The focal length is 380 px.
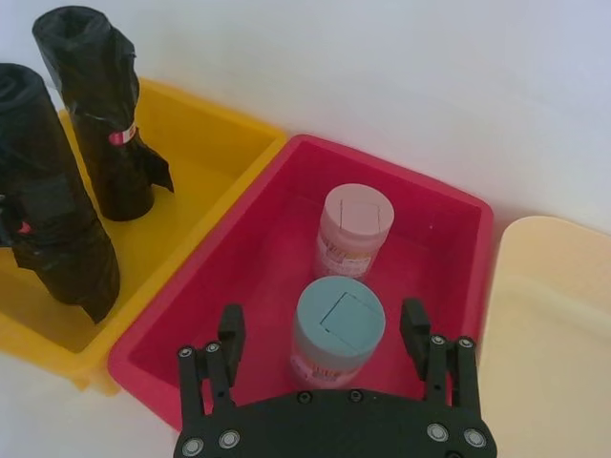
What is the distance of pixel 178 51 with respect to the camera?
1.149 feet

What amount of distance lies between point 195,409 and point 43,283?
19.4cm

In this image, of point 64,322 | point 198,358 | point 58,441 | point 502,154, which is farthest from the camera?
point 502,154

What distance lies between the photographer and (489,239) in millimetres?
278

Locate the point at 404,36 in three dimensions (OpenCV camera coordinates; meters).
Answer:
(0.069, -0.136, 0.263)

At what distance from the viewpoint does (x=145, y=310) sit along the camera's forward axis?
20.6 centimetres

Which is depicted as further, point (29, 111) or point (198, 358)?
point (29, 111)

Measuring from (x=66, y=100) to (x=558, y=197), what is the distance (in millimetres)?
361

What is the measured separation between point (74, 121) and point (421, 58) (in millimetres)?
247

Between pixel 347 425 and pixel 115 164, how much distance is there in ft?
0.85

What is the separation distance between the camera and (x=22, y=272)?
11.06 inches

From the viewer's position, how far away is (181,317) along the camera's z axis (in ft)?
0.76

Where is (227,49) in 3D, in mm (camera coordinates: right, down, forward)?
(-70, -159, 328)

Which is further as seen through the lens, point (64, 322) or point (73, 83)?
point (64, 322)

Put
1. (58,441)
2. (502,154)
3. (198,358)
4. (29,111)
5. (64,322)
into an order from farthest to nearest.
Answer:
(502,154), (64,322), (58,441), (29,111), (198,358)

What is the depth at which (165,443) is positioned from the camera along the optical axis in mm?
227

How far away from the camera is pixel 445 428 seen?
0.10m

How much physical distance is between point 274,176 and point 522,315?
0.24m

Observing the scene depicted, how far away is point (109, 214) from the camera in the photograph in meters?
0.32

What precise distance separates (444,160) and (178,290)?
0.756ft

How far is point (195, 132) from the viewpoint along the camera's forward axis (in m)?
0.36

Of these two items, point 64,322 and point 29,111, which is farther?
point 64,322

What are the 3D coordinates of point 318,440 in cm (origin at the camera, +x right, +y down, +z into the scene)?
(0.3, 5.4, 9.5)
